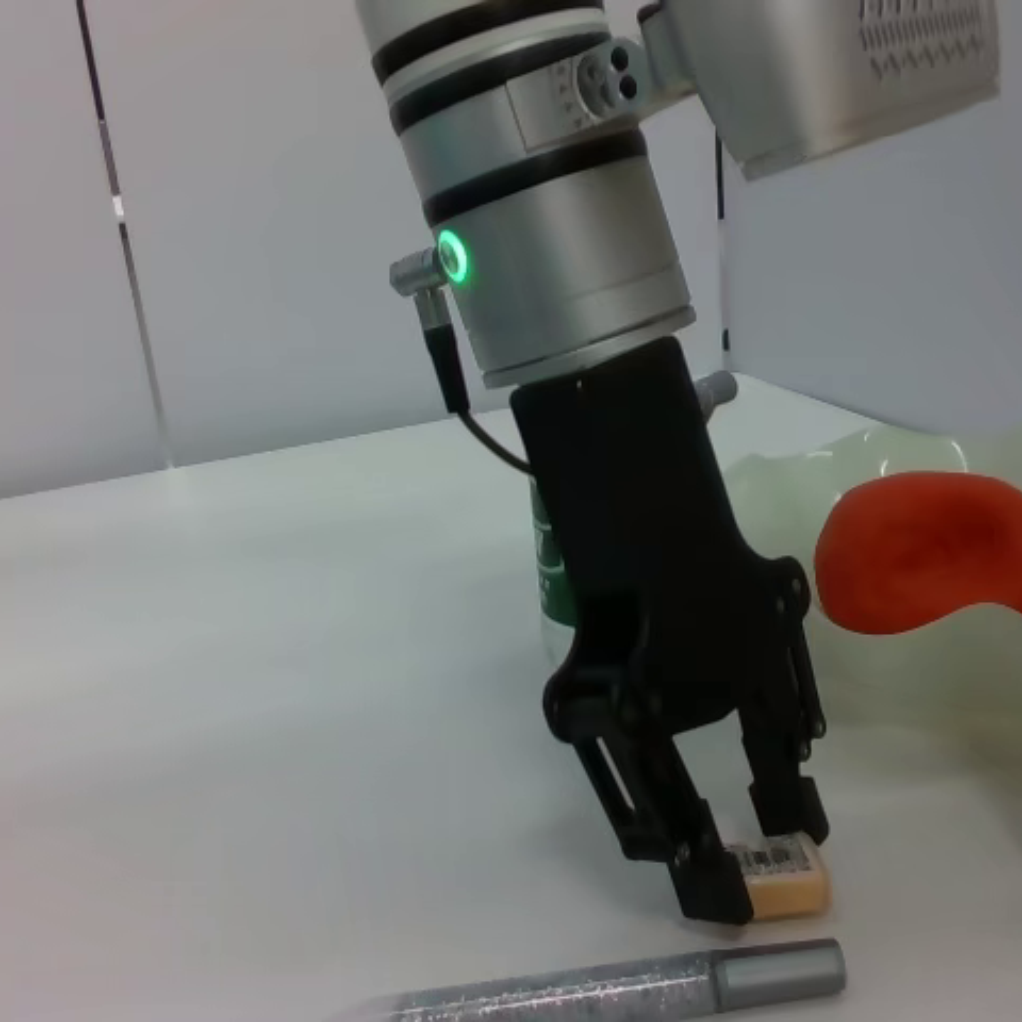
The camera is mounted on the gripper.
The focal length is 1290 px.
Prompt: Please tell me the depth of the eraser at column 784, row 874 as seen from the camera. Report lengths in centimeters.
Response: Approx. 35.5 cm.

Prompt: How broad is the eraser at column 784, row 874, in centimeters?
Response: Approx. 2.3 cm.

